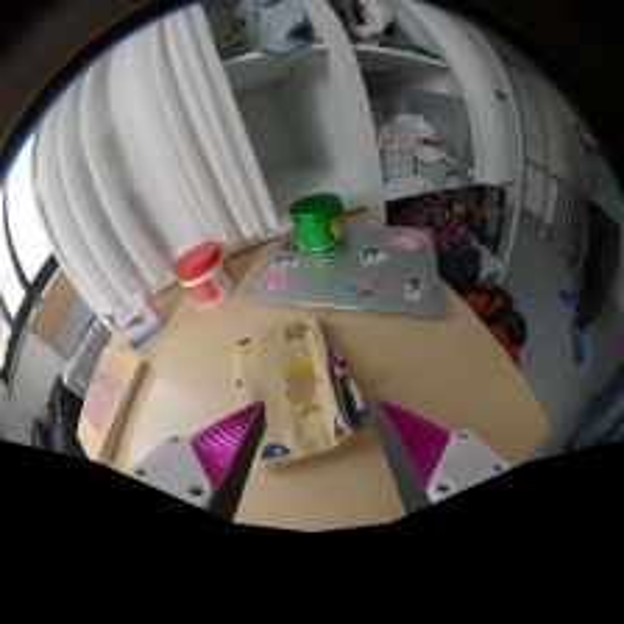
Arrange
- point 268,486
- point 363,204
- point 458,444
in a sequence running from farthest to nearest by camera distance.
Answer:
point 363,204 → point 268,486 → point 458,444

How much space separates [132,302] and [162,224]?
170mm

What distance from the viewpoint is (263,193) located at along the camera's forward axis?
41.8 cm

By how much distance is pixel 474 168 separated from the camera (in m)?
0.435

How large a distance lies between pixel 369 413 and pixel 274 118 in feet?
3.491

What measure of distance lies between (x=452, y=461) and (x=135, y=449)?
0.408 meters

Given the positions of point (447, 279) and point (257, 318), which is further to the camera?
point (447, 279)

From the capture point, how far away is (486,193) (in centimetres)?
115.0

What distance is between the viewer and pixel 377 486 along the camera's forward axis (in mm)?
184

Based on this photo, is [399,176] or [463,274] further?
[463,274]

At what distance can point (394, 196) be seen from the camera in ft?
1.769

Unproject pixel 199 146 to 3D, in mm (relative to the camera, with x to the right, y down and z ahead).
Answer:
(-196, -286, 313)

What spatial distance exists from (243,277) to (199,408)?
267 mm

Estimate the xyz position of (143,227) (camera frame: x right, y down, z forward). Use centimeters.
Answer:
(-34.3, -17.1, 38.4)

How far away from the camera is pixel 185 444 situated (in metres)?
0.088

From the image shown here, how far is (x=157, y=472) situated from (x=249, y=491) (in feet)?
0.635

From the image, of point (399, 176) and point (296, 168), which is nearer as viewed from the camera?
point (399, 176)

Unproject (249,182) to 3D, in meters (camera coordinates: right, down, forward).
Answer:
(-0.116, -0.236, 0.393)

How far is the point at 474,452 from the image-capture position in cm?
7.1

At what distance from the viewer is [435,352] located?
0.872 feet

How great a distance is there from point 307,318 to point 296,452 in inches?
7.52

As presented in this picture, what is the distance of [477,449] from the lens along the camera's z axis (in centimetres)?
7.2

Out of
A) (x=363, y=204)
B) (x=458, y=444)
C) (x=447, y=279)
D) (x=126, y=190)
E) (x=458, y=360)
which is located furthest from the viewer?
(x=447, y=279)
